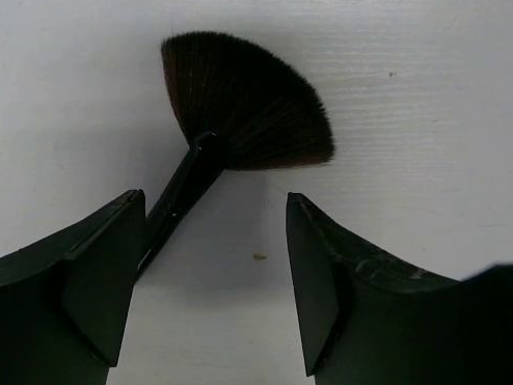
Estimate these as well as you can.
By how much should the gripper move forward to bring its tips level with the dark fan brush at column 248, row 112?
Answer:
Roughly 3.5 centimetres.
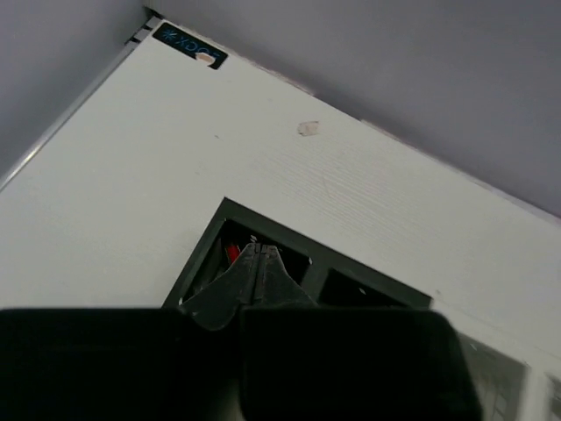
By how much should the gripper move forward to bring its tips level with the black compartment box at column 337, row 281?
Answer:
Roughly 5.5 centimetres.
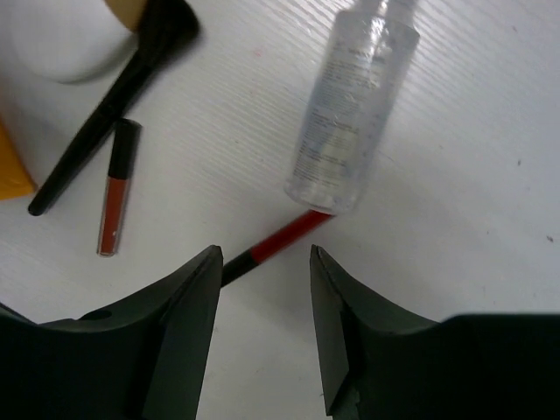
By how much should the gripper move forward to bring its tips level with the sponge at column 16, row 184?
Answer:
Roughly 9.4 centimetres.
